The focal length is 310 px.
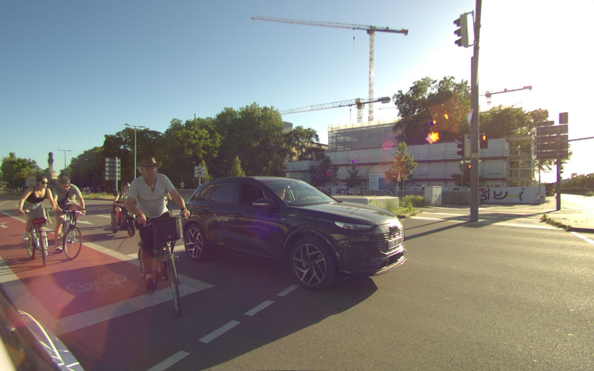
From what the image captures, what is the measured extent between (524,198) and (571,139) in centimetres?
1826

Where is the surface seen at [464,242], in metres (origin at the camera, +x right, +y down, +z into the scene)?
(4.17, 1.37, 7.50)

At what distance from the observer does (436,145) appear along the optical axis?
156 feet

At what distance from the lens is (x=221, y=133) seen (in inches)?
3105

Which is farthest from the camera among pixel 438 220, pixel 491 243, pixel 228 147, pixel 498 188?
pixel 228 147

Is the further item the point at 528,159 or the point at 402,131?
the point at 402,131

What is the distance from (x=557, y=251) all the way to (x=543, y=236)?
1.99m

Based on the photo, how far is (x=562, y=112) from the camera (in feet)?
78.9

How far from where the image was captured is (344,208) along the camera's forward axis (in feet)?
16.5

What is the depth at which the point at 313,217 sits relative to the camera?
443 centimetres

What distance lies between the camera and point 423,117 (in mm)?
56125

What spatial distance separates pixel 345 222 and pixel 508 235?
6402 millimetres

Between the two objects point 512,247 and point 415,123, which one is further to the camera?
point 415,123

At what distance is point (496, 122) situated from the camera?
61126 mm

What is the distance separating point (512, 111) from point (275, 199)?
70.9m

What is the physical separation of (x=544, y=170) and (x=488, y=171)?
27.4m

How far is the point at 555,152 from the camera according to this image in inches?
955

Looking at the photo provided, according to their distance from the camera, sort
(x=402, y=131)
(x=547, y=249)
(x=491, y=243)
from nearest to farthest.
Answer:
(x=547, y=249) → (x=491, y=243) → (x=402, y=131)

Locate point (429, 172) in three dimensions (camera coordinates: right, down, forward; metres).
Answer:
(21.42, -1.79, 48.09)

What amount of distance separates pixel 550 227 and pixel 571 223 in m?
0.56

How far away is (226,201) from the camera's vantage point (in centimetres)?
588

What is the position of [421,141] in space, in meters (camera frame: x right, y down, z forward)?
(23.13, -7.48, 55.39)

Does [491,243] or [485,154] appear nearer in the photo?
[491,243]
